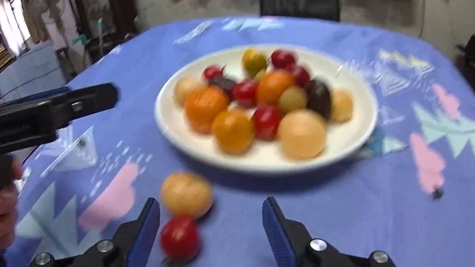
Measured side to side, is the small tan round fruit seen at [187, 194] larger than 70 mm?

nope

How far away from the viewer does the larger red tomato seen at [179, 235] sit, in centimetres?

14 cm

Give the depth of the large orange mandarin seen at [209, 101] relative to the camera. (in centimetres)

22 cm

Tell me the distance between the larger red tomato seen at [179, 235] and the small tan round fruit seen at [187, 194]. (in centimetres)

3 cm

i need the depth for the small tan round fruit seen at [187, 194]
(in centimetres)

16 cm

